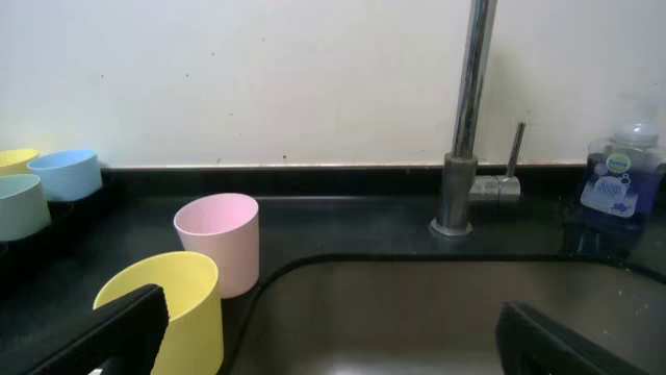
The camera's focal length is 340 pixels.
The soap bottle — how long is it?
13.4 cm

how far apart the pink cup @ [215, 223] and the yellow cup @ [181, 271]
8.3 cm

Which is the far one, the pink cup @ [215, 223] or the soap bottle?
the soap bottle

